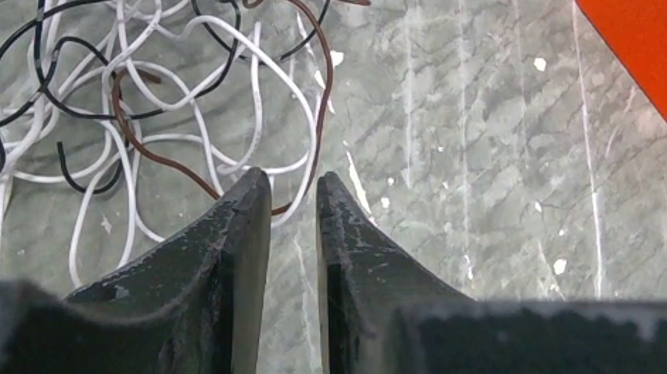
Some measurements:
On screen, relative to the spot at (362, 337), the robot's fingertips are higher.
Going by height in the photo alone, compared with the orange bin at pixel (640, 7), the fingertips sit lower.
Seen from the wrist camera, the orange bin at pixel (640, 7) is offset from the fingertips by 159 millimetres right.
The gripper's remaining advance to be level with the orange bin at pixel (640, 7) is 142 millimetres.
